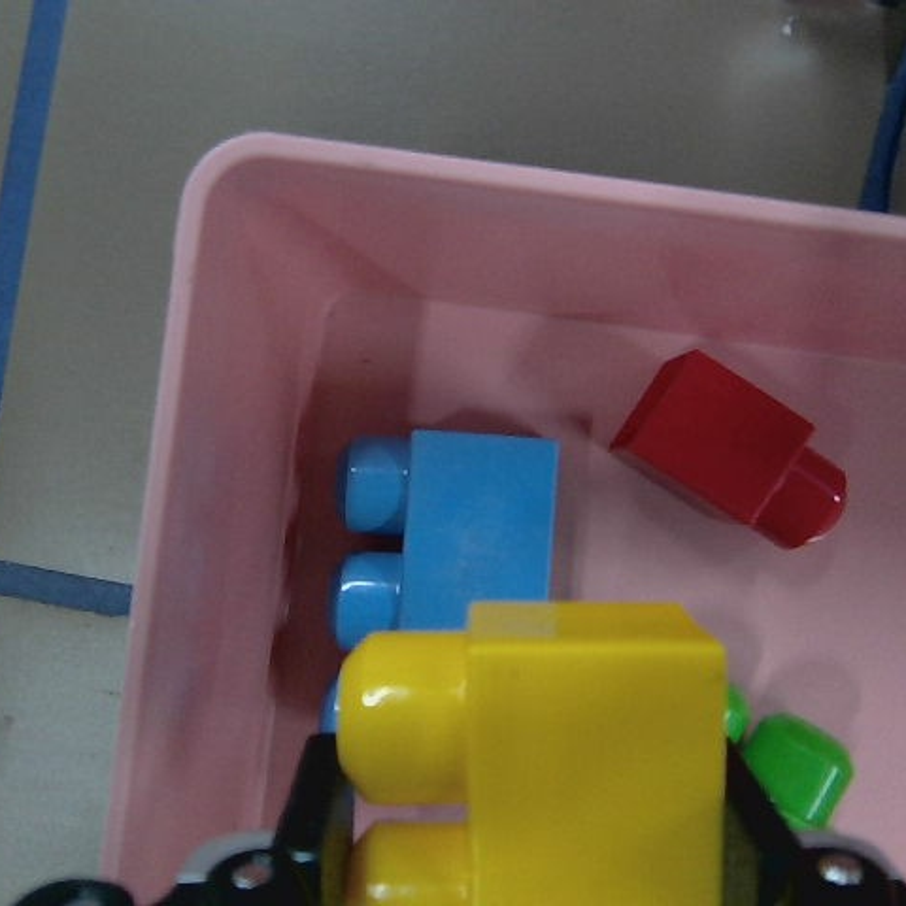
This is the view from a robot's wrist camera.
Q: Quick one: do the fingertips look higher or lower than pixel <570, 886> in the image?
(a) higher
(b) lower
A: a
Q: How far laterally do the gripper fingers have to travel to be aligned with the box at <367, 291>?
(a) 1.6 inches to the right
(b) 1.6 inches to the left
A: b
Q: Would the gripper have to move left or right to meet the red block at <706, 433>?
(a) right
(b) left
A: a
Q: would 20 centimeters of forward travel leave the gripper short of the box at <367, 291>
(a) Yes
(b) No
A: b
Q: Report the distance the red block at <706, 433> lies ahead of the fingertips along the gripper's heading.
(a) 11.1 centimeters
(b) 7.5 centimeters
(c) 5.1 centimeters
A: b
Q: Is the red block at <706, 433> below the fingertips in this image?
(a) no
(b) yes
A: a
